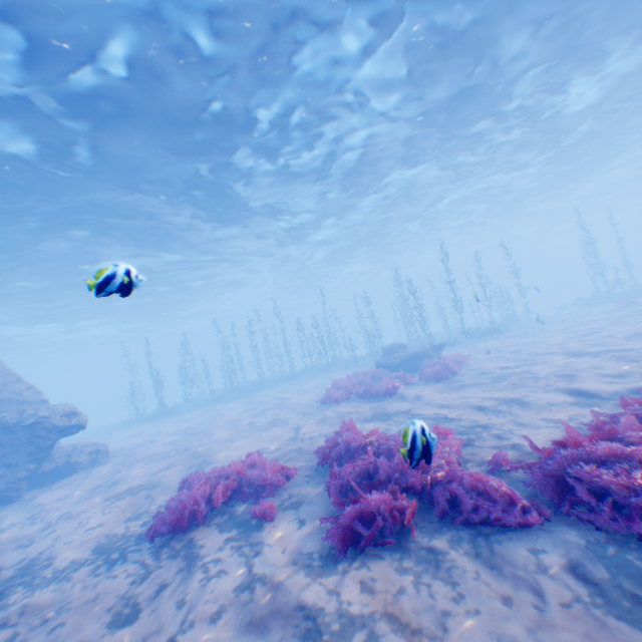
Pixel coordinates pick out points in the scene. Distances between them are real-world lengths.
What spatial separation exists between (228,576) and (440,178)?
2713cm

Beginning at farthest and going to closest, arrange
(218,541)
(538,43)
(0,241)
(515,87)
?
(0,241) > (515,87) > (538,43) > (218,541)

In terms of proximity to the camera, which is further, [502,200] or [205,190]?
[502,200]

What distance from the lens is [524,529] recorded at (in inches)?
145

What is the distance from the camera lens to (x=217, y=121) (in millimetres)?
13422

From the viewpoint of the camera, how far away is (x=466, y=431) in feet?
22.9

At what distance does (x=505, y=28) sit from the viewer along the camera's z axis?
41.0 ft

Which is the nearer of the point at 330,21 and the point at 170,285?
the point at 330,21

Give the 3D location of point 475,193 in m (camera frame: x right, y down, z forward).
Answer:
(14.51, -11.98, 30.06)

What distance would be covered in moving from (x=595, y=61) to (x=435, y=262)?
48606 mm

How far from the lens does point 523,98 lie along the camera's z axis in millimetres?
17328

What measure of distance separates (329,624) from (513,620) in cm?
163

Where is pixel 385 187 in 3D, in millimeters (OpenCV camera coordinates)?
(4793, -9921, 23781)

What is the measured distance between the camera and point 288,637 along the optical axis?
3068mm

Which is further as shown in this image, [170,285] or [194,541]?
[170,285]

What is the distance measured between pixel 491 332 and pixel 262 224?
1892 cm

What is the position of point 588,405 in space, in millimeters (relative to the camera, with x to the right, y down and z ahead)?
(5576, 1768, 6695)

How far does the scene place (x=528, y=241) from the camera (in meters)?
67.2

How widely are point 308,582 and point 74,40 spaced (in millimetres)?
14020

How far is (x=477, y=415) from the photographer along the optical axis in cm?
781

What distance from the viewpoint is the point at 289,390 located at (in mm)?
23188

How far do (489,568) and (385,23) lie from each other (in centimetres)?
1491

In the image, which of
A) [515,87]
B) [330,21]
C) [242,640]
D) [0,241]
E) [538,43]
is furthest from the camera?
[0,241]
